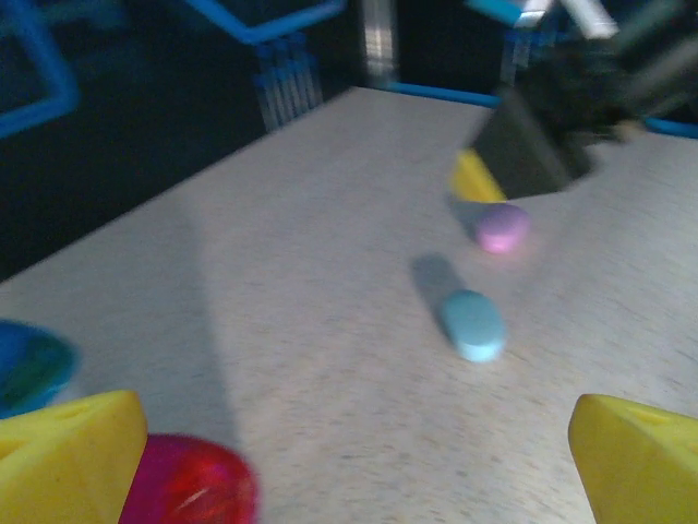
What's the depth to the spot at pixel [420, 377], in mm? Close to 323 mm.
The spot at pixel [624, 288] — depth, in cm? Maybe 36.4 cm.
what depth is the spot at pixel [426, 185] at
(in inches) 20.8 in or so.
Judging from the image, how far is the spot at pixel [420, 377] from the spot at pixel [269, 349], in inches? Estimated: 5.0 in.
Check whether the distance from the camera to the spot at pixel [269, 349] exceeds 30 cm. yes
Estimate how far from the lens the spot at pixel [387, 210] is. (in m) Roughly 0.497 m from the viewpoint.
